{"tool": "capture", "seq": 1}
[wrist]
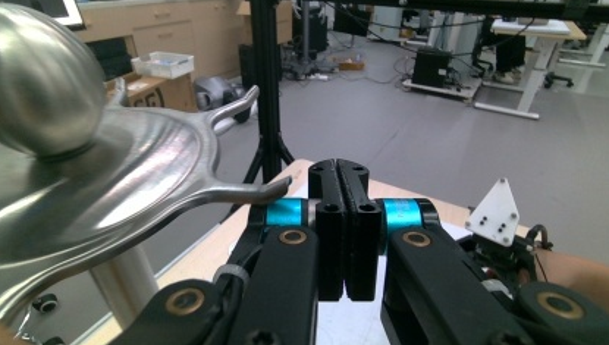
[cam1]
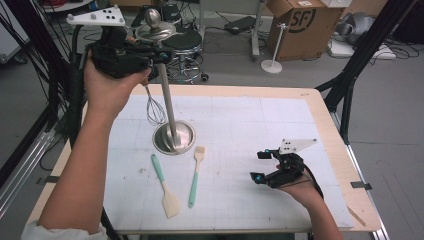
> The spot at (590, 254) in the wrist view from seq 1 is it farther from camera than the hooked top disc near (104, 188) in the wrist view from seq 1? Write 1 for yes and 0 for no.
1
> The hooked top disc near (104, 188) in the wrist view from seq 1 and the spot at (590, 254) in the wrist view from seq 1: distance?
1.97m
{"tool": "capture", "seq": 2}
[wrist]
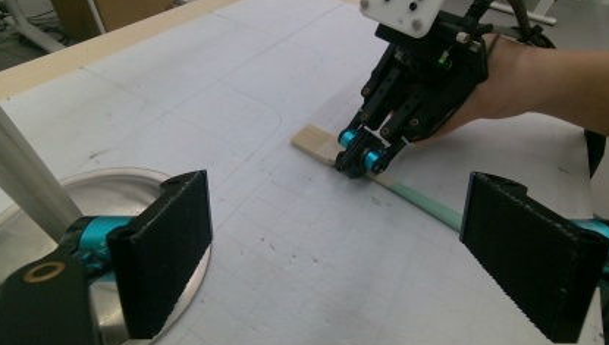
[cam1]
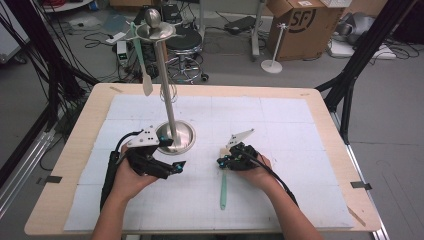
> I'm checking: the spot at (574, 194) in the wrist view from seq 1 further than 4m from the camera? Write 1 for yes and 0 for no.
0
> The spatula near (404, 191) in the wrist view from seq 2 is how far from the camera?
0.26m
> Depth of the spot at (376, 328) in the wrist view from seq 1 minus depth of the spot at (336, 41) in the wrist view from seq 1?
-4.05m
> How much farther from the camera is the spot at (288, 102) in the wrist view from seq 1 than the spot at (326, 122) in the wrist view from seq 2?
2.65m
